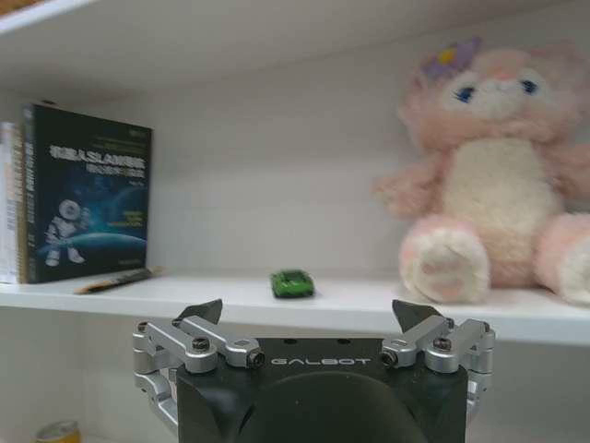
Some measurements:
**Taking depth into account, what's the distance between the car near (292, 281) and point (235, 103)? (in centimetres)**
Estimated: 37 centimetres.

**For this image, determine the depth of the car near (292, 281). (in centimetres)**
34 centimetres or so.

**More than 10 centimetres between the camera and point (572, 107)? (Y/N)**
Y.

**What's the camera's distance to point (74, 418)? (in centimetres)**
Maybe 72 centimetres.

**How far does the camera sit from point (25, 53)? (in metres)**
Looks like 0.50 metres.

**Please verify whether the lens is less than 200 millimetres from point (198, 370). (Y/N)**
Y.

